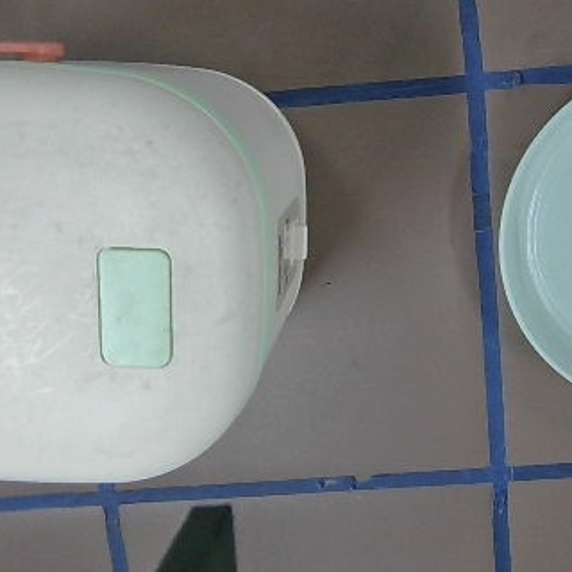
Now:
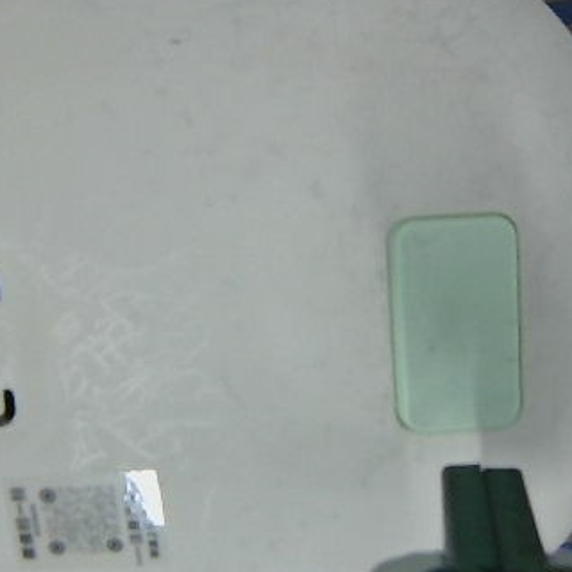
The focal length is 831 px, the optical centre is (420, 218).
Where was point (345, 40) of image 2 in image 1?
[79, 148]
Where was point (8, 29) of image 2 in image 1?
out of view
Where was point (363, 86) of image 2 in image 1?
[87, 174]
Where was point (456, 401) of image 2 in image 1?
[133, 350]
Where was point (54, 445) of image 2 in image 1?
out of view
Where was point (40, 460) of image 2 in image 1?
out of view
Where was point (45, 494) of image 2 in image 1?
out of view
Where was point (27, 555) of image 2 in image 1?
out of view
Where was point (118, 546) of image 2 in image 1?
out of view
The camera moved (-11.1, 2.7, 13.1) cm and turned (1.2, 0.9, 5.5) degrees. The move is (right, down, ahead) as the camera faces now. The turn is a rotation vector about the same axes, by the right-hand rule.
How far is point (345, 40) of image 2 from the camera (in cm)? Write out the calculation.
Same point in image 1: (79, 148)
Lens distortion: small
Without the rotation = (79, 148) rotated by (-1.2, -0.9, -5.5) degrees = (60, 199)
Shift in x = 60 − 345 = -285 px
Pixels from centre = 60 − 420 = -360 px
Depth = (focal length × move right − pixels from centre × move ahead) / shift = (831 × (-11.1) − (-360) × 13.1) / (-285) = (-9224.1 − (-4716)) / (-285) = -4508.1 / (-285) = 15.8 cm
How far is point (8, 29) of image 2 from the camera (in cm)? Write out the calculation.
Same point in image 1: out of view, so can't triangulate
Estimated depth ≈ 15.8 cm
